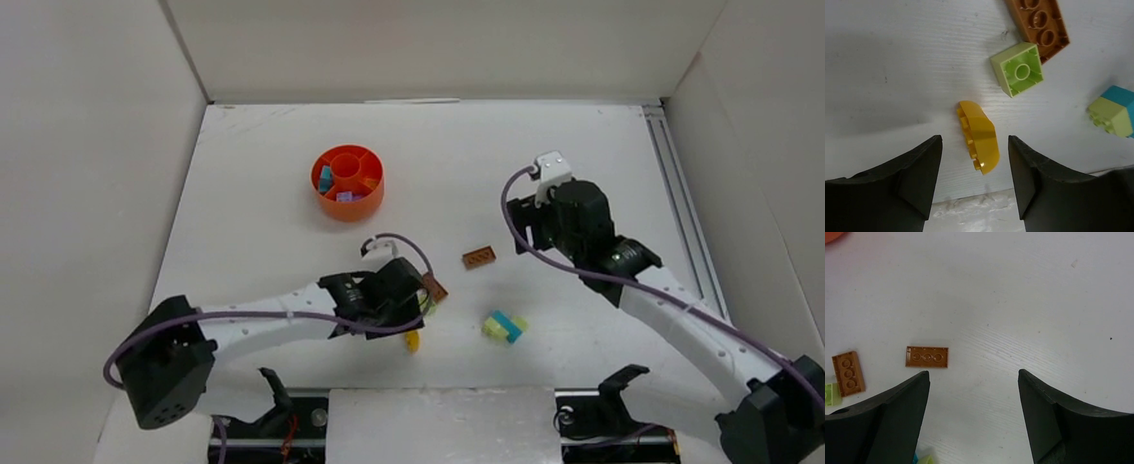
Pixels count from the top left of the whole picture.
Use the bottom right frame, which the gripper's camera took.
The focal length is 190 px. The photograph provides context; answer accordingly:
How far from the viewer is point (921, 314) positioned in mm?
310

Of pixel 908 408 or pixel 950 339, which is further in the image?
pixel 950 339

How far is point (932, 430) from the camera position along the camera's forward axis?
0.941ft

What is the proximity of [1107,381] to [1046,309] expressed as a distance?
6.21 inches

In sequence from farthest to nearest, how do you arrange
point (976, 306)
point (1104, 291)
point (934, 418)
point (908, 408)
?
point (1104, 291) → point (976, 306) → point (934, 418) → point (908, 408)

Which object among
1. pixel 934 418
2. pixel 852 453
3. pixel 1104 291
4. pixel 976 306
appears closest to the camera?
pixel 852 453

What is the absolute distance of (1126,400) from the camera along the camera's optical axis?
1.032 feet

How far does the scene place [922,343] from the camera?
30.4 cm

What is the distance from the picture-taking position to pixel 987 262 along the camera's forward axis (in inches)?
13.03

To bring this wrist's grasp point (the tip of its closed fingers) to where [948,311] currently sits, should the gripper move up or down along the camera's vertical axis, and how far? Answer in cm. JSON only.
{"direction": "up", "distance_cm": 8.1}

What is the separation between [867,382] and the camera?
28.9 cm

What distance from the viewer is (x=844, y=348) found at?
29.4 cm

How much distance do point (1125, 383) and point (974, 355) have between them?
25.8 cm

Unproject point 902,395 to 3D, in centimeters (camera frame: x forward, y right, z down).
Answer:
(9.9, -4.0, 2.4)

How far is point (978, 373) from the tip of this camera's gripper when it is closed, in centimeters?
15.6

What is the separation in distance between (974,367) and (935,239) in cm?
23.2

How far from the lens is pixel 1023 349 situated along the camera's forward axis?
314 millimetres

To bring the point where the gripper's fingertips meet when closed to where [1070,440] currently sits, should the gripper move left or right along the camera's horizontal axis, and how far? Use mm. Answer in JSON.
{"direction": "right", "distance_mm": 35}

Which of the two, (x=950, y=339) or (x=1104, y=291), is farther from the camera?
(x=1104, y=291)

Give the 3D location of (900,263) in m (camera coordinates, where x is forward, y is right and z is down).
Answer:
(0.319, -0.134, -0.145)

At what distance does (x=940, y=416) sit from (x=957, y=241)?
0.296 meters

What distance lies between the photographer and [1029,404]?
0.113 meters

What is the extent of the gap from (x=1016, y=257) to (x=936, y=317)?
0.580 ft

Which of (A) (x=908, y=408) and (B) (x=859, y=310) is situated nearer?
(A) (x=908, y=408)

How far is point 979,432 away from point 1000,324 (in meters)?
0.174

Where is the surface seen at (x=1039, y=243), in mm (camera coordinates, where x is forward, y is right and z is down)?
(343, 107, -192)

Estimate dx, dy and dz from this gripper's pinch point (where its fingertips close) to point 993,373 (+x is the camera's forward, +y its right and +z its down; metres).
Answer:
(0.156, 0.026, 0.019)
